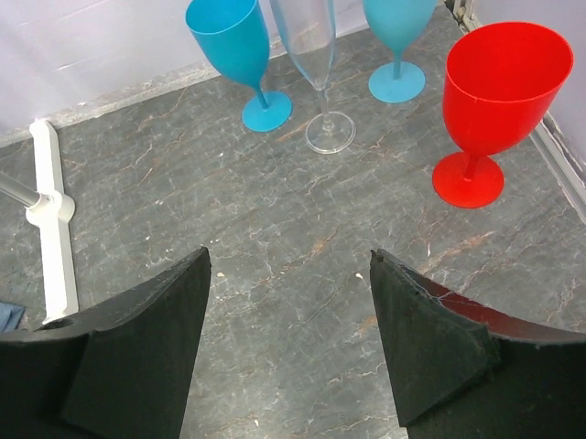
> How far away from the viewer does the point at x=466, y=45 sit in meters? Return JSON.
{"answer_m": 0.286}
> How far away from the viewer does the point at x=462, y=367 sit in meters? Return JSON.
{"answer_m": 0.070}
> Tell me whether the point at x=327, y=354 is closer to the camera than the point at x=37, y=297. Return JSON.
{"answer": true}
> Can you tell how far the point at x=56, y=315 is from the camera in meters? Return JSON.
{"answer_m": 0.423}
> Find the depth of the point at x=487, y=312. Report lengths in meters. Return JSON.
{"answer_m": 0.085}
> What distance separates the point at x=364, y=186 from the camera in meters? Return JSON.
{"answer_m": 0.428}
